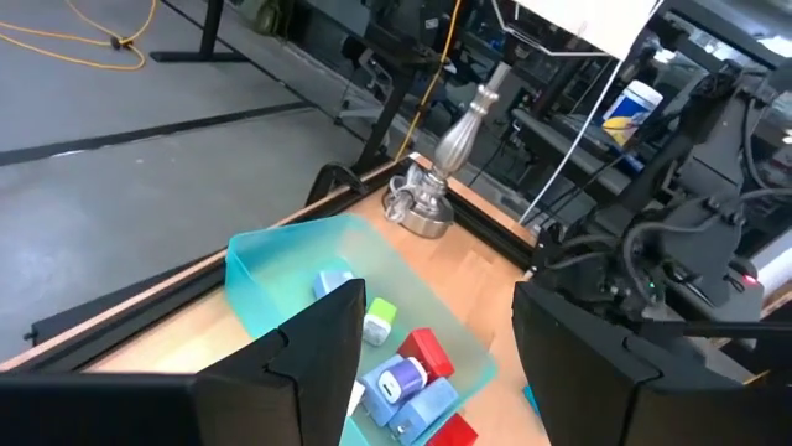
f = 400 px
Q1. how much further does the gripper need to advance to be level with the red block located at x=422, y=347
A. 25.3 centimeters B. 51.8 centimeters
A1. A.

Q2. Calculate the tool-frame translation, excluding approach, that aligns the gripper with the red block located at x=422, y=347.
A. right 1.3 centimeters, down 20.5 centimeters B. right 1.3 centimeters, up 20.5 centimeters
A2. A.

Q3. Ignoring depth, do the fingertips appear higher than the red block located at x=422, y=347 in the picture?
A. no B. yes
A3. B.

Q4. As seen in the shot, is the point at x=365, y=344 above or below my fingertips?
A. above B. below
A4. B.

